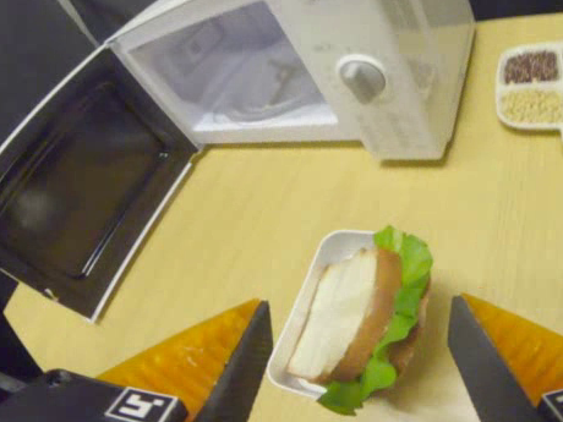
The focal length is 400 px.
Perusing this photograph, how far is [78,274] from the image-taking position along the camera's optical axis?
20.01 inches

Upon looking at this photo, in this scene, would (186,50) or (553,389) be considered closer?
(553,389)

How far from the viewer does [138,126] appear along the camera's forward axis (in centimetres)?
54.2

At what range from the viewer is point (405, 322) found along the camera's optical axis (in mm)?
186

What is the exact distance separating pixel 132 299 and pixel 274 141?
324 millimetres

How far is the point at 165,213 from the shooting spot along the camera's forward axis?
0.591 metres

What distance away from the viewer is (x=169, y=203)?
0.599 metres

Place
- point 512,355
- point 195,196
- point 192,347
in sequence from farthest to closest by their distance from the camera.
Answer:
point 195,196 → point 192,347 → point 512,355

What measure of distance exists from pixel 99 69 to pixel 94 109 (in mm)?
64

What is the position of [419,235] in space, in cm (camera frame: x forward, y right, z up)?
(35.0, 12.7, -2.9)

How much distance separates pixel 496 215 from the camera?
31.6cm

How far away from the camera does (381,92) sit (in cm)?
31.4

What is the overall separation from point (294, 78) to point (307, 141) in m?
0.102

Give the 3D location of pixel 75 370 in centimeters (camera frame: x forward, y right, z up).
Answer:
(49.9, -32.6, -29.0)

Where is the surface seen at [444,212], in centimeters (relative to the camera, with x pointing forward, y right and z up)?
(35.0, 15.4, -0.5)

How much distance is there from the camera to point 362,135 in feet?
1.253

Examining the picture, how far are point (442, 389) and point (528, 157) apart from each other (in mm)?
263

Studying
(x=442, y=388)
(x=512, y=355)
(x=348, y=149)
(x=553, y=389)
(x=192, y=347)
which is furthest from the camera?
(x=348, y=149)

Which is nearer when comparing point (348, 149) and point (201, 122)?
point (348, 149)

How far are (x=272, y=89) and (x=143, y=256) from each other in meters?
0.336

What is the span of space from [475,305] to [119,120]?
0.525 metres

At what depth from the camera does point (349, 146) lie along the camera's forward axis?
1.554 ft

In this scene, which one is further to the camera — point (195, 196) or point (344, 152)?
point (195, 196)
